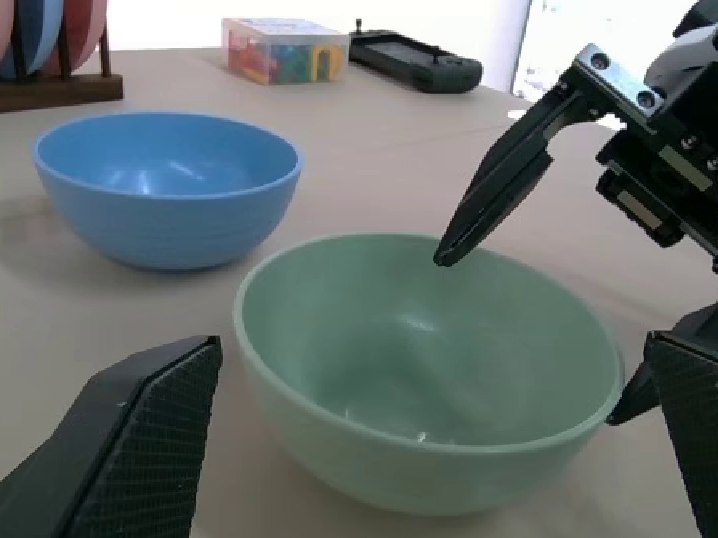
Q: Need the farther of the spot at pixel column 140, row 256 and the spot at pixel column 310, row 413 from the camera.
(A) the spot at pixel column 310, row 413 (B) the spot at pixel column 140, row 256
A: B
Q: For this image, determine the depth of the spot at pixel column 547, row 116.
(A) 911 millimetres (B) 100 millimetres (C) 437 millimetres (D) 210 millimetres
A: D
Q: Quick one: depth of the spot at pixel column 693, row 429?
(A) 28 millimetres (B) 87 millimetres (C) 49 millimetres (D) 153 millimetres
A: B
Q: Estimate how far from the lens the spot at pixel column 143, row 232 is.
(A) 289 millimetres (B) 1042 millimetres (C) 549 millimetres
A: A
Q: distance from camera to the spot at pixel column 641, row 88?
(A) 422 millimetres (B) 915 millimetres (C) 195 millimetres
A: C
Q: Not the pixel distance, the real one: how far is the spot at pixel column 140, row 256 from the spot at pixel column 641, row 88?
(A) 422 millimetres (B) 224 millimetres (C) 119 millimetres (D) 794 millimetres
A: B
